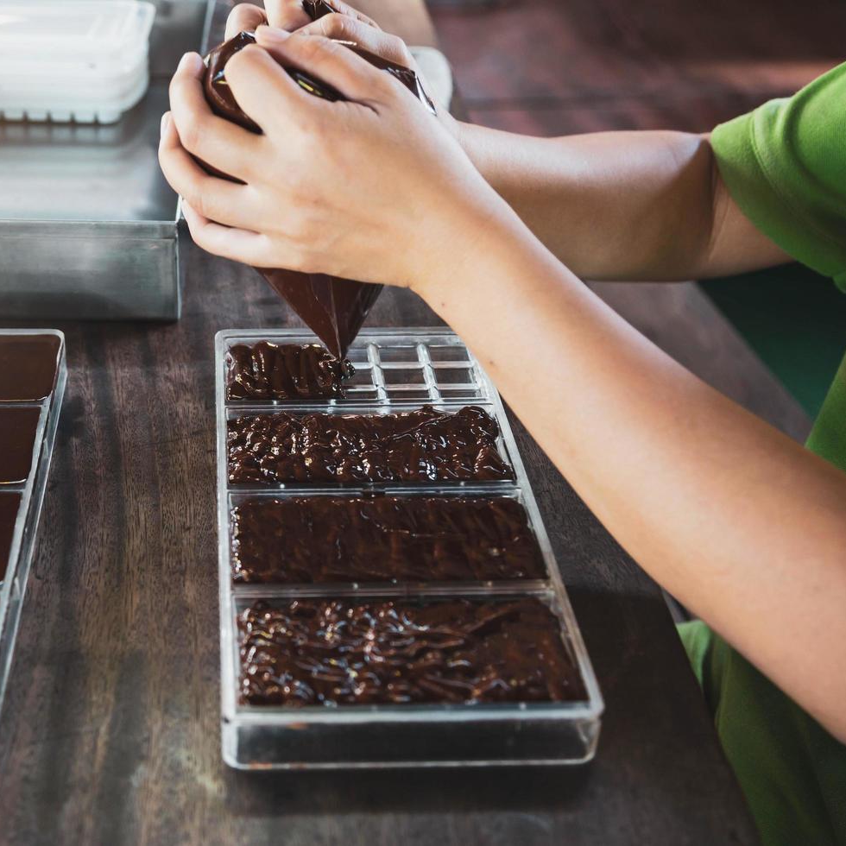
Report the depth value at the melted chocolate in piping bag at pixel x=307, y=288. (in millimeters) 604 mm
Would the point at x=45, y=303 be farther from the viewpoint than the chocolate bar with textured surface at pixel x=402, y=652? Yes
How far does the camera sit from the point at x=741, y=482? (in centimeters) 52.2 cm
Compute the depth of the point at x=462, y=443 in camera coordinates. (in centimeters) 64.5 cm
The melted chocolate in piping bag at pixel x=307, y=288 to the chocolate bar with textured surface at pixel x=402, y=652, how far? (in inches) 6.2 in
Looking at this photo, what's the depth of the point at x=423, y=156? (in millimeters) 545 mm
